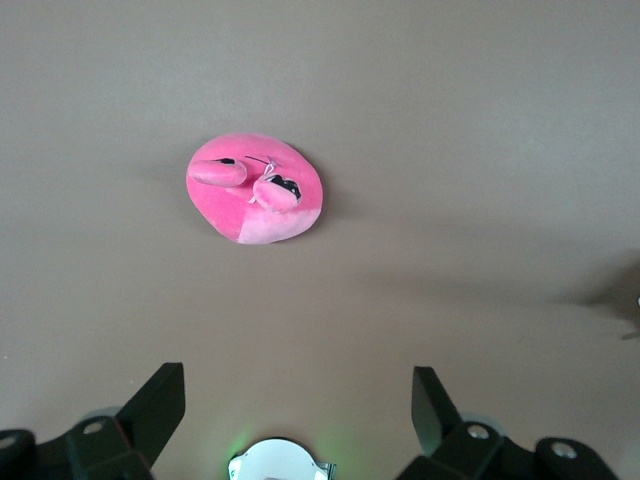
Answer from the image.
Input: Checking: how far is the spot at x=161, y=426 from my camera right now, in cm?
Output: 13.1 cm.
Input: How far is the spot at x=376, y=241 away from the spot at x=480, y=427, in cm?
Output: 50.7 cm.
Input: distance camera the spot at x=335, y=191
Report lengths in cm.
Output: 59.6 cm.
